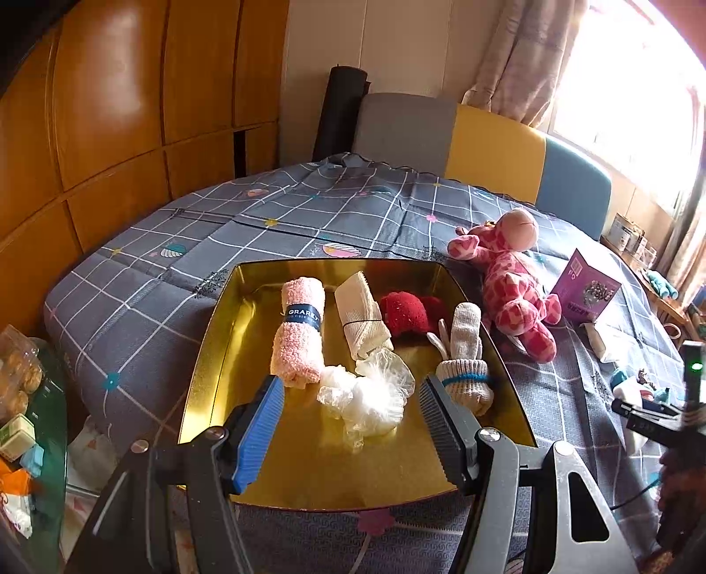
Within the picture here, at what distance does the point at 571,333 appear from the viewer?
331 mm

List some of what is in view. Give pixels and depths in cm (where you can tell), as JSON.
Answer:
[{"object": "rolled pink towel", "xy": [300, 336], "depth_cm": 25.0}, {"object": "white knitted glove", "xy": [466, 353], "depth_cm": 24.1}, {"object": "crumpled clear plastic bag", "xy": [366, 398]}, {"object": "rolled white cloth", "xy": [360, 314], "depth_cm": 30.0}, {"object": "gold tray", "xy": [221, 336], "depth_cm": 26.8}]

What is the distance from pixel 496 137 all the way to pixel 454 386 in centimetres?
100.1

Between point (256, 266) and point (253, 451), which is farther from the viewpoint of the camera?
point (256, 266)

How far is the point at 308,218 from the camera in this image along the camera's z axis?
1.800 feet

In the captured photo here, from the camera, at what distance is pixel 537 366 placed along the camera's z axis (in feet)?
0.962

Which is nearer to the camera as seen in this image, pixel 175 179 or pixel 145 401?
pixel 145 401

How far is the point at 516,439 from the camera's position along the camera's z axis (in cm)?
18.4

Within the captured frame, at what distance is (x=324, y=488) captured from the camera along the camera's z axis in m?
0.183

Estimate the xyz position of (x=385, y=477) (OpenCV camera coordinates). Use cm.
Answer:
(2.9, 14.1, 19.2)

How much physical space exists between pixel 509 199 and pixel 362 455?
99.0cm

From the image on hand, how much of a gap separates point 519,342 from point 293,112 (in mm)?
1450

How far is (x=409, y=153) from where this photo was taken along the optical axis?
89.6 cm

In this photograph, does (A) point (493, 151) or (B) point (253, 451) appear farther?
(A) point (493, 151)

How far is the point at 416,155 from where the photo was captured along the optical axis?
2.917 feet

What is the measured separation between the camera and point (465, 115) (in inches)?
30.25

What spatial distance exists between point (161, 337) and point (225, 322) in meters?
0.100

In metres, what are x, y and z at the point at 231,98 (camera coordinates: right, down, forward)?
(-0.490, -0.860, 0.780)
